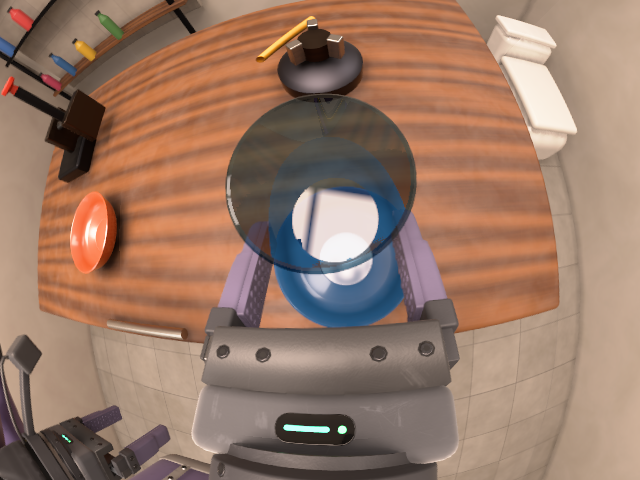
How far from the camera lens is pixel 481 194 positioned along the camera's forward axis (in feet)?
1.082

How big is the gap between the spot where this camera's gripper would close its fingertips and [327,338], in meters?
0.072

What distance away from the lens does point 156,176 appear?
41.6 cm

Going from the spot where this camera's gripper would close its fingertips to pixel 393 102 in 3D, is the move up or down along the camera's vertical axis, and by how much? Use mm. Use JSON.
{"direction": "up", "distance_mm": 219}

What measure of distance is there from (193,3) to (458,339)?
223.2 centimetres

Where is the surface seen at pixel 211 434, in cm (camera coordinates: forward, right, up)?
(4.8, -2.8, -5.0)

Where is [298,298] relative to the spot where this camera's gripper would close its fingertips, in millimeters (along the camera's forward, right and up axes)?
(180, -33, -79)

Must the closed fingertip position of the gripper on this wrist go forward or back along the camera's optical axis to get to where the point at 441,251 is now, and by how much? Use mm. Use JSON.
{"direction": "forward", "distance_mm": 200}

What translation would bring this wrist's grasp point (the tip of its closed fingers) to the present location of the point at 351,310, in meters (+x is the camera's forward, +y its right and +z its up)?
(0.187, 0.034, -0.097)

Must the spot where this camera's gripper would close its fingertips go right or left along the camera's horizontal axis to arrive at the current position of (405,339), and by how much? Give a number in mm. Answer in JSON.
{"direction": "right", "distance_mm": 17}

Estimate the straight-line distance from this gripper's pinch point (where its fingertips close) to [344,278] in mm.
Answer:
218

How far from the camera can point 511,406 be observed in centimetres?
92.7

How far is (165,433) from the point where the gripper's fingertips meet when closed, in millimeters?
246

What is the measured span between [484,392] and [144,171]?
1634mm

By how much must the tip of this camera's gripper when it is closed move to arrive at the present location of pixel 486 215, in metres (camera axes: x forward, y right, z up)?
(0.195, 0.243, 0.030)

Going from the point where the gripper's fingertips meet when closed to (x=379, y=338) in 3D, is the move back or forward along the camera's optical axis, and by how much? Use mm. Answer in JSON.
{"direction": "back", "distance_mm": 66}

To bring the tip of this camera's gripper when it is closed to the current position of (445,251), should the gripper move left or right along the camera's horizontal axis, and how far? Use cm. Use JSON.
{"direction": "right", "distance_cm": 17.1}

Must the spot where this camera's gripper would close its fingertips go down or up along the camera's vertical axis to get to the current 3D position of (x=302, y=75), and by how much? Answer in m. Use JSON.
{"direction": "up", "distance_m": 0.259}

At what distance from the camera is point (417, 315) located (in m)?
0.084

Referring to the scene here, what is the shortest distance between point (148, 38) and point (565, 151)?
2685mm
